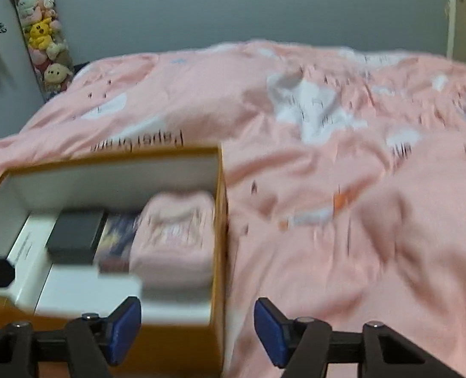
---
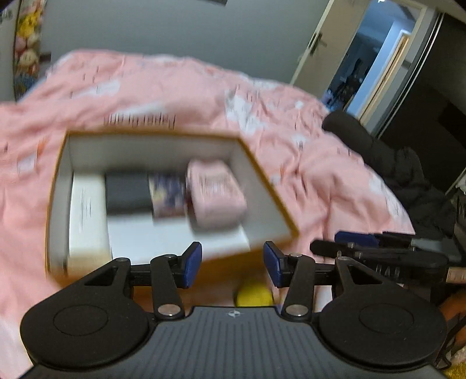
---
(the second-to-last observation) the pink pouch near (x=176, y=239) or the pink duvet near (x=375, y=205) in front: the pink duvet
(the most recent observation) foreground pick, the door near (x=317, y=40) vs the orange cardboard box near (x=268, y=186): the orange cardboard box
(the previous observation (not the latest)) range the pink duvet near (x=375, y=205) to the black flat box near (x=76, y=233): 34.5 centimeters
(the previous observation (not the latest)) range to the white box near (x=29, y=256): 34.8 centimeters
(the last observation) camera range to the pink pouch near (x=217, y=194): 34.9 centimeters
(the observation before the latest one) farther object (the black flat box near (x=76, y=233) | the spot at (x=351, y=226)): the black flat box near (x=76, y=233)
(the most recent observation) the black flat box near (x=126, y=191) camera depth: 31.2 centimeters
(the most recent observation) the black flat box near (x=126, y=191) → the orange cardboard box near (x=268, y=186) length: 22.0 centimeters
